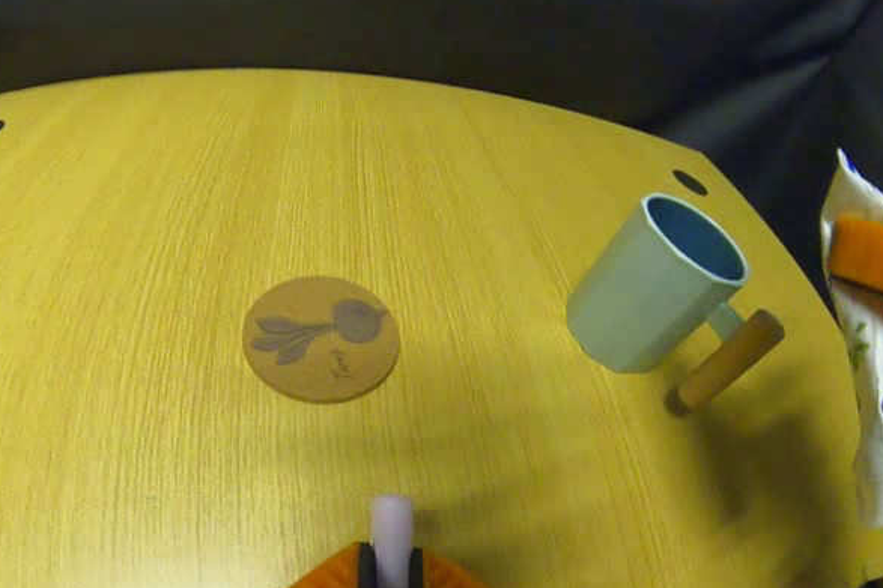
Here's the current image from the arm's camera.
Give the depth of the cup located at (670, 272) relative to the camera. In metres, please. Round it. 0.21
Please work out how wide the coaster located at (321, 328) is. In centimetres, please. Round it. 8
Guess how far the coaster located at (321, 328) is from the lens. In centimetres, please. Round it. 26
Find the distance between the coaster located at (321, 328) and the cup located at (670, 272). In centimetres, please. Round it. 19
